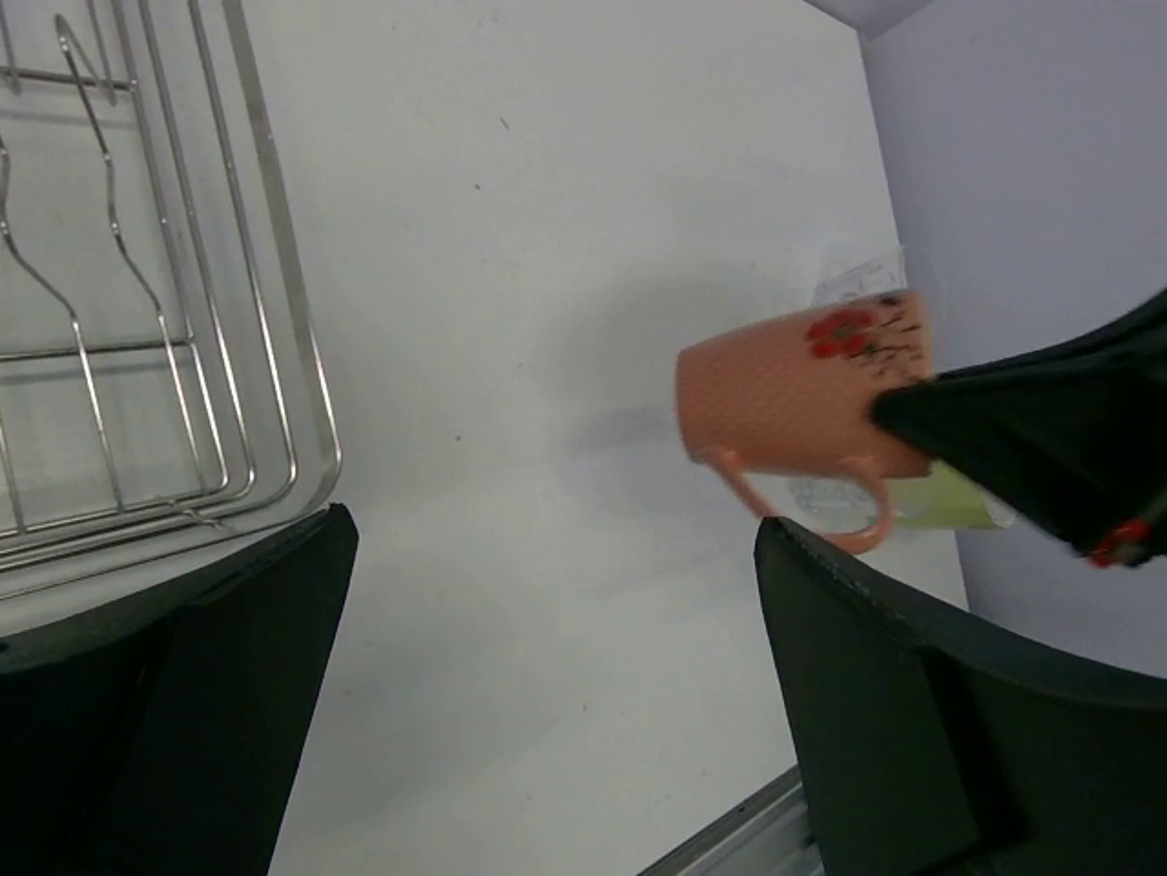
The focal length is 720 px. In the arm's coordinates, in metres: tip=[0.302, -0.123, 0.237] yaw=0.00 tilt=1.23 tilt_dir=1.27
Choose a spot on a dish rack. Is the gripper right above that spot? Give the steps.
Dish rack: at (168, 424)
Where the gripper would land: (249, 572)
Offset right in the picture ≈ -0.041 m
Offset up in the picture ≈ 0.061 m
Picture right, in the arm's axes = (cos(yaw), sin(yaw)) = (cos(0.00), sin(0.00)) = (1.000, 0.000)
Picture up, in the arm's axes = (-sin(yaw), cos(yaw)) = (0.000, 1.000)
Move = offset right × picture right + offset up × picture up = -0.041 × (1.000, 0.000) + 0.061 × (0.000, 1.000) = (-0.041, 0.061) m
Target = tip + move = (0.302, -0.123) + (-0.041, 0.061) = (0.261, -0.062) m
Distance to move = √((-0.041)² + 0.061²) = 0.073 m
Lined up (within 0.02 m)? 0.073 ≥ 0.02, so no
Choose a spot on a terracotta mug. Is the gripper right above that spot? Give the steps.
Terracotta mug: at (775, 393)
Where the gripper would land: (249, 572)
Offset right in the picture ≈ 0.153 m
Offset up in the picture ≈ 0.074 m
Picture right, in the arm's axes = (cos(yaw), sin(yaw)) = (cos(0.00), sin(0.00)) = (1.000, 0.000)
Picture up, in the arm's axes = (-sin(yaw), cos(yaw)) = (0.000, 1.000)
Move = offset right × picture right + offset up × picture up = 0.153 × (1.000, 0.000) + 0.074 × (0.000, 1.000) = (0.153, 0.074) m
Target = tip + move = (0.302, -0.123) + (0.153, 0.074) = (0.455, -0.049) m
Distance to move = √(0.153² + 0.074²) = 0.170 m
Lined up (within 0.02 m)? 0.170 ≥ 0.02, so no
